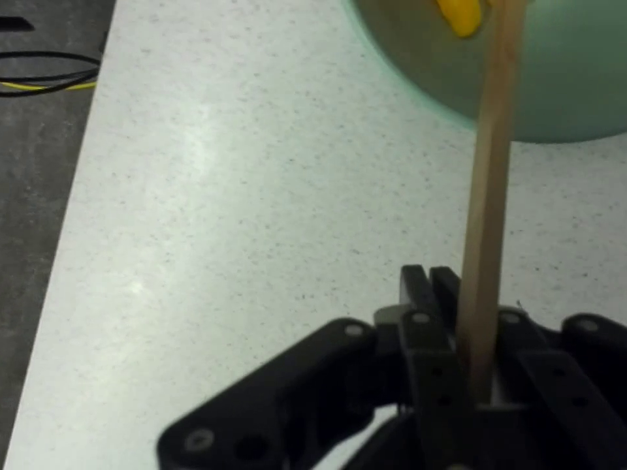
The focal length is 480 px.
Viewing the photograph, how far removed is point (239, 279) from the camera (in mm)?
326

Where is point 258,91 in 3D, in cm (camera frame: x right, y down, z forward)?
(-3.0, -8.0, 27.0)

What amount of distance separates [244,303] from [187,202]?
0.08 m

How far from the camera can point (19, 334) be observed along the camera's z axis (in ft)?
5.25

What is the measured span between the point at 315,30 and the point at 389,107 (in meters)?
0.06

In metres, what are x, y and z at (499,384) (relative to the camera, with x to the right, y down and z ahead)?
(0.042, 0.034, 0.107)

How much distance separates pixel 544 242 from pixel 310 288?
149 mm

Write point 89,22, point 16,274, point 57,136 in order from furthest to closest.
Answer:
point 16,274, point 57,136, point 89,22

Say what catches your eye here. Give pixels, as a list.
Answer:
- stirring stick [490, 190]

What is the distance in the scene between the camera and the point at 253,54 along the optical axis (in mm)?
262

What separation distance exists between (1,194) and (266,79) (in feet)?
4.56

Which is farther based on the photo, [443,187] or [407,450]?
[443,187]

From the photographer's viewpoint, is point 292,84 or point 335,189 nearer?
point 292,84

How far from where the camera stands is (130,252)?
330 mm

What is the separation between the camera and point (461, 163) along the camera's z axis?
10.59 inches

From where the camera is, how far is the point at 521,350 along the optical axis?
0.345ft

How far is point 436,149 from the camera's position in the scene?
0.27 m

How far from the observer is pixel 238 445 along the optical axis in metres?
0.09
